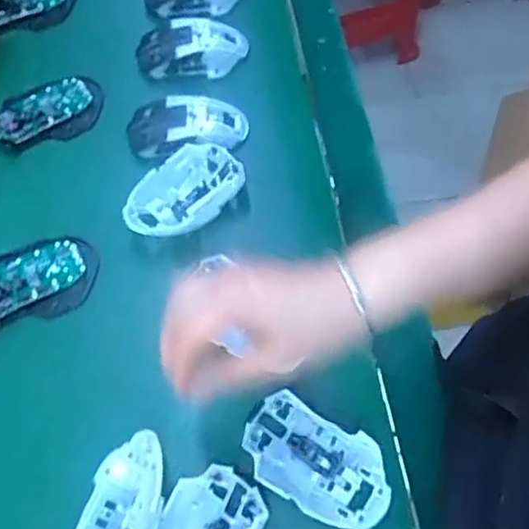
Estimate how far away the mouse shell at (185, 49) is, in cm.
68.1
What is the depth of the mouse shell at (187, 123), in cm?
62.9
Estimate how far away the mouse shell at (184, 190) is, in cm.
59.5
